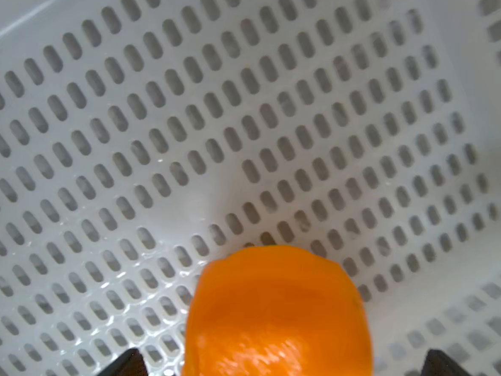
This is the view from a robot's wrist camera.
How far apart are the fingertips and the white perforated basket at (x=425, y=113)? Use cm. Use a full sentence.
The white perforated basket sits 11.8 cm from the gripper's fingertips.
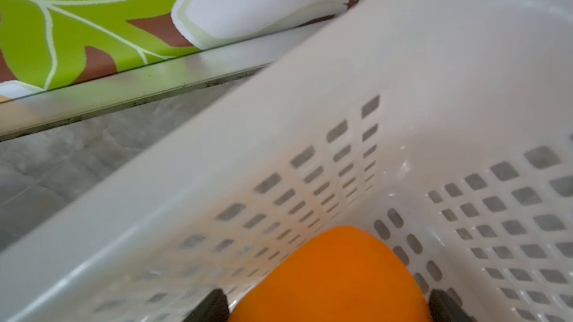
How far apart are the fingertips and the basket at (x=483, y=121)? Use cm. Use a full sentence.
The basket sits 7.9 cm from the gripper's fingertips.
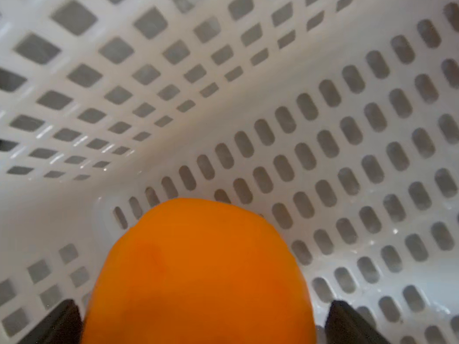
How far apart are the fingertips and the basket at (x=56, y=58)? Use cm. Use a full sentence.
The basket sits 8.3 cm from the gripper's fingertips.
